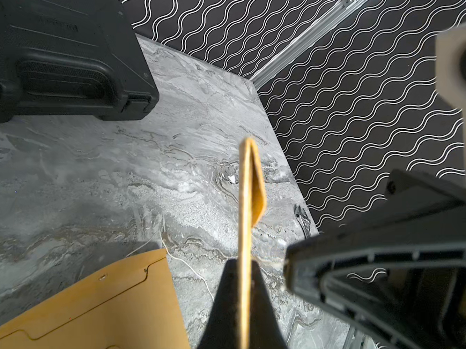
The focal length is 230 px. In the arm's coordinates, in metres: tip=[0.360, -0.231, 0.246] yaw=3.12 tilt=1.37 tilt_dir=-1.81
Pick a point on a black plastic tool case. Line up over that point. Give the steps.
Black plastic tool case: pixel (27, 44)
Spot straight below the gripper: (52, 341)
Error right in the image ~ -0.151 m
Error up in the image ~ 0.197 m
Image right, in the arm's axes = (cos(yaw), sin(yaw)) = (cos(3.12), sin(3.12)) = (-1.000, 0.022)
Image up, in the arm's axes = (-sin(yaw), cos(yaw)) = (-0.022, -1.000)
Move = error right * image right + error up * image up = -0.151 * (-1.000, 0.022) + 0.197 * (-0.022, -1.000) = (0.147, -0.200) m
Target = tip + move = (0.360, -0.231) + (0.147, -0.200) = (0.507, -0.431) m
Distance to move = sqrt(0.147**2 + (-0.200)**2) = 0.248 m
Lined up to begin with (within 0.02 m)? 0.248 >= 0.02, so no
